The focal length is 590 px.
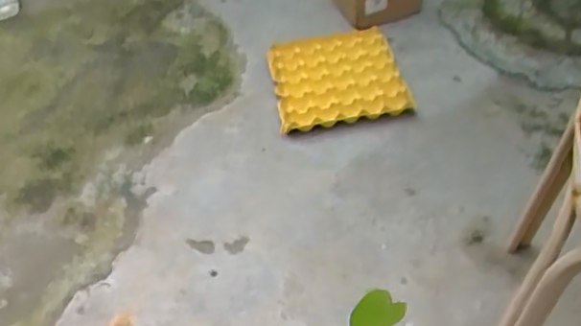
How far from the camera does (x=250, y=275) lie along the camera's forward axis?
111.2cm

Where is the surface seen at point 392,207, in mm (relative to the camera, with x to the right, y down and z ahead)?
(202, 88, 1174)

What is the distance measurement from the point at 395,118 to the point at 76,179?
71.8cm

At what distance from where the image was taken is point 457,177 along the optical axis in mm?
1231

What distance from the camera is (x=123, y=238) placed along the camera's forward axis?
117.6 centimetres

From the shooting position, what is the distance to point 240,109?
1.417 metres

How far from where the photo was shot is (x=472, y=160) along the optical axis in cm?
125.2

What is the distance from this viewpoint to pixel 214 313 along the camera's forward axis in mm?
1062

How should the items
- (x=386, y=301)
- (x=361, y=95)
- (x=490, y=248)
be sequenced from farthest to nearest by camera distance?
1. (x=361, y=95)
2. (x=490, y=248)
3. (x=386, y=301)

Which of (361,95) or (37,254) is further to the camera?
(361,95)

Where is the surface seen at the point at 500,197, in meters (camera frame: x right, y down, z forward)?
(0.424, 0.071, 1.199)

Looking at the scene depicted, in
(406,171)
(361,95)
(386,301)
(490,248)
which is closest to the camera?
(386,301)

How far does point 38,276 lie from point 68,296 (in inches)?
3.32

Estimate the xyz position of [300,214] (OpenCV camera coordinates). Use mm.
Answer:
(20, 104, 1202)

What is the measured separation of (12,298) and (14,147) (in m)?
0.415

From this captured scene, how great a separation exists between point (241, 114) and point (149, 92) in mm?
264

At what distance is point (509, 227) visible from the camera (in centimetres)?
109.8

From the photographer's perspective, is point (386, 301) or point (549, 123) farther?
point (549, 123)

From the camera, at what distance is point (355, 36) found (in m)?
1.560

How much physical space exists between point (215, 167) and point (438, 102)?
0.543 metres

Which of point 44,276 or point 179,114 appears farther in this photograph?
point 179,114

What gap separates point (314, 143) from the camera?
1.313 m

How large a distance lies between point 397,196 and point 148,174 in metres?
0.533
